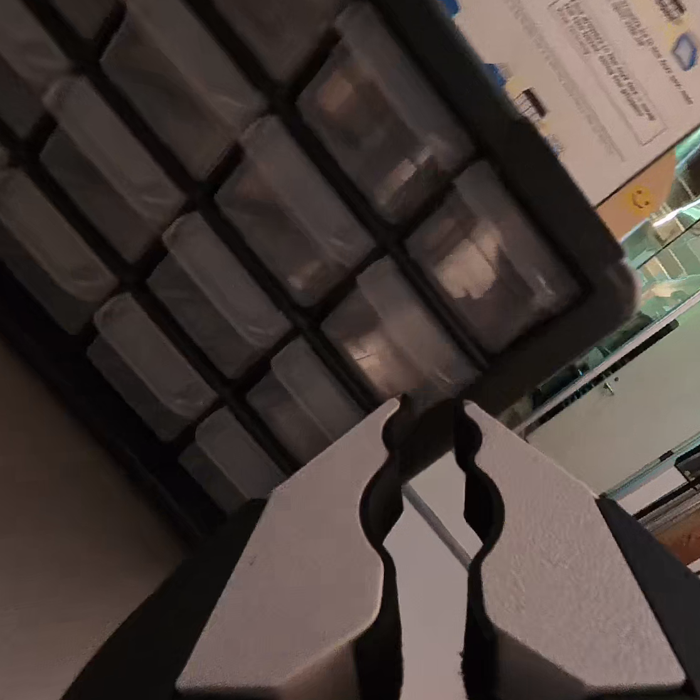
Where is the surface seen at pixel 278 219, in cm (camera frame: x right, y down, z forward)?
(-2.3, -4.6, 20.7)

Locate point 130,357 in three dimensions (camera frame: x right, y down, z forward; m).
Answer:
(-0.084, 0.006, 0.225)

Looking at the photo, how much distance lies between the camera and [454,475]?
534mm

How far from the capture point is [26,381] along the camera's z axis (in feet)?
0.80

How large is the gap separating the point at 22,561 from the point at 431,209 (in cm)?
18.6

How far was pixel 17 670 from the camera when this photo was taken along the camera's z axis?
6.31 inches

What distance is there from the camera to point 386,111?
0.19 metres

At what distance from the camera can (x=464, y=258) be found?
182 millimetres

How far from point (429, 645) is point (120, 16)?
1.118ft

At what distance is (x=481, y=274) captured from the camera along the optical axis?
0.591ft

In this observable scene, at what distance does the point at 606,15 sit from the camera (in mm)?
419

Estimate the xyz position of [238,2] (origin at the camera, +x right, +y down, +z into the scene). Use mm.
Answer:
(-32, -113, 203)

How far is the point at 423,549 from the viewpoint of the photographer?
38.0 centimetres

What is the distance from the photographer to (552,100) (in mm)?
411
